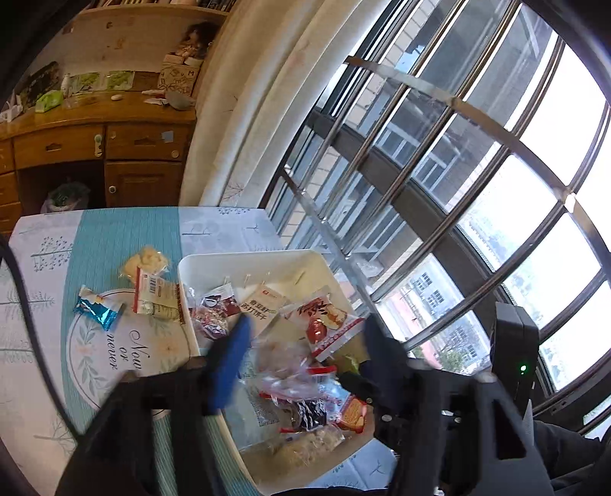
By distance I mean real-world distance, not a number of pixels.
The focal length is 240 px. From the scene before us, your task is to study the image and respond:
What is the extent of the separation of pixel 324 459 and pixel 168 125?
99.0cm

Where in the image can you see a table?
[49,267]

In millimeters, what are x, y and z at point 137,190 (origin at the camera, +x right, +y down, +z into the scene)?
(-685, -280, 763)

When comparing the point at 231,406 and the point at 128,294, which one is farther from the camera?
the point at 128,294

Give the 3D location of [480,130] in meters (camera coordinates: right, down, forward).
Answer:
(0.277, -0.201, 0.247)

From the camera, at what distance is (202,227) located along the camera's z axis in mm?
461

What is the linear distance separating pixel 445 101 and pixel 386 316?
412 mm

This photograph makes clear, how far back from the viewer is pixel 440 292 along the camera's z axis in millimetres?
341

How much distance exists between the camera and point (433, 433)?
0.138ft

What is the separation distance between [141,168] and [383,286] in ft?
3.03

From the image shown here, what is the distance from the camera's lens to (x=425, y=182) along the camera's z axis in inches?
14.16

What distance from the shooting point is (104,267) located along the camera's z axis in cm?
29.4

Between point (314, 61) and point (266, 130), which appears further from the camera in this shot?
point (266, 130)

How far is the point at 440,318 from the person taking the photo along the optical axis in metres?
0.33

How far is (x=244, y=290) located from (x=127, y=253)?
232 mm

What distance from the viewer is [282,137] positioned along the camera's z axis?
0.41 m

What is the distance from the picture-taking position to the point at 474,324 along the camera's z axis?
0.954 feet

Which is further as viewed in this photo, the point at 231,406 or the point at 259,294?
the point at 259,294
